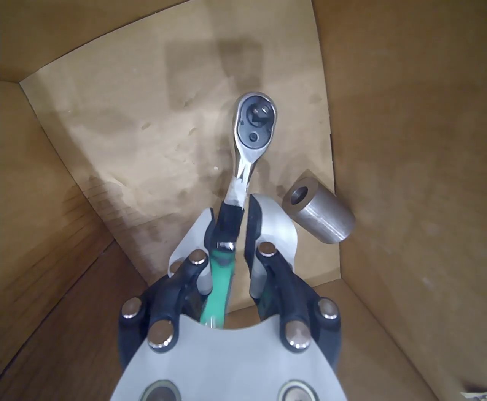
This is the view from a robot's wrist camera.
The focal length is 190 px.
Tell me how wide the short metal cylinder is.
Roughly 41 millimetres
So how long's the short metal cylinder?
Roughly 65 millimetres
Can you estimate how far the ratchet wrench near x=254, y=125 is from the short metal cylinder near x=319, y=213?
Roughly 87 millimetres
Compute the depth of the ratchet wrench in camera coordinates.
Roughly 123 millimetres
